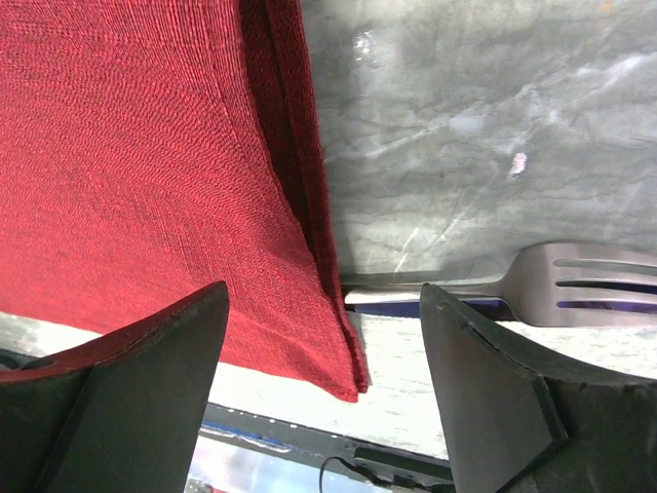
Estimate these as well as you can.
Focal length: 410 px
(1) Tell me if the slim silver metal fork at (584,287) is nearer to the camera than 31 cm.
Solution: Yes.
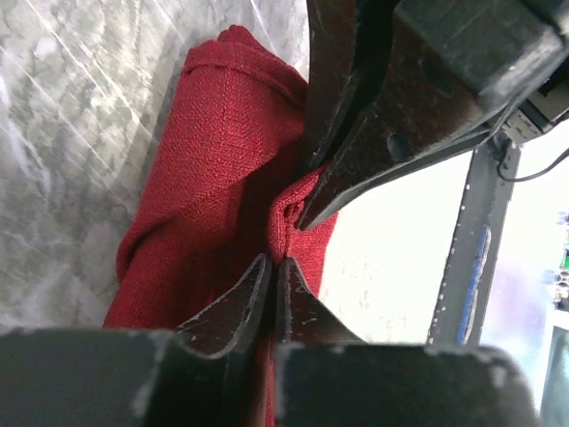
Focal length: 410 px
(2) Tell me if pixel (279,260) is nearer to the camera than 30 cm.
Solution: Yes.
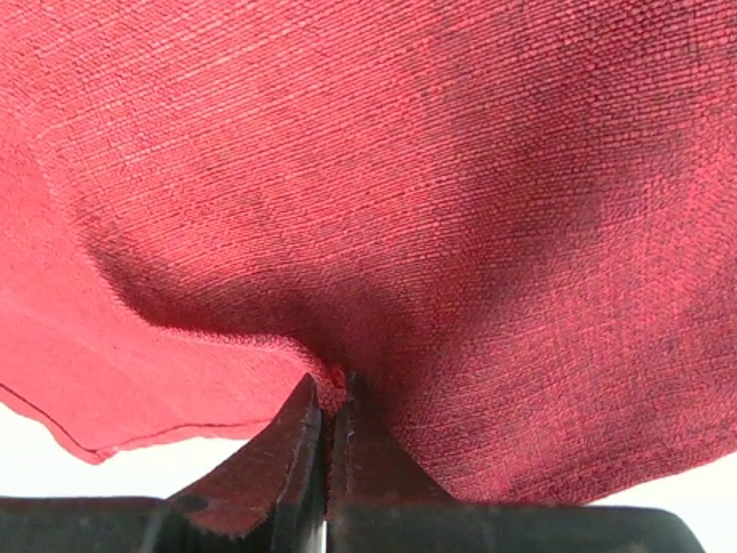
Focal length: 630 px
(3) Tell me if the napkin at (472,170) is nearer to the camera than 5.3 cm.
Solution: No.
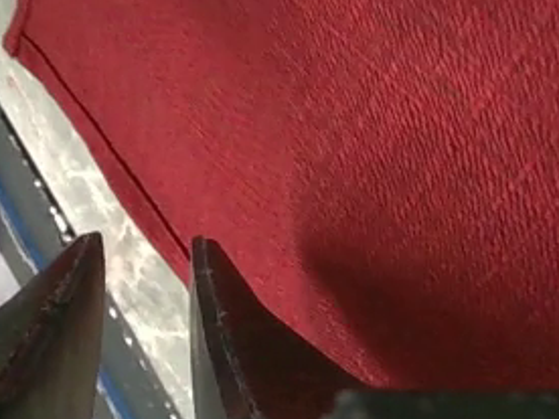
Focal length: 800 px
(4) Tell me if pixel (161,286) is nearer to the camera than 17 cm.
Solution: No.
